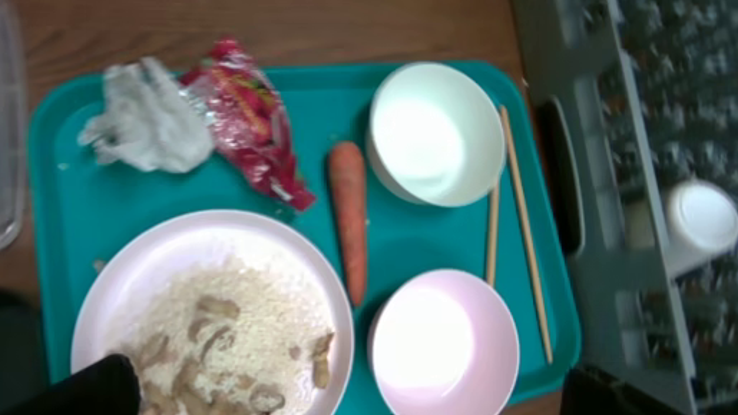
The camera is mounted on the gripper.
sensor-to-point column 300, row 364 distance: 344 millimetres
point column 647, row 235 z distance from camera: 377 millimetres
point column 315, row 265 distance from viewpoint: 352 millimetres
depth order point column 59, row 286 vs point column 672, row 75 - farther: Point column 672, row 75
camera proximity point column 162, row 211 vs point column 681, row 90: Point column 162, row 211
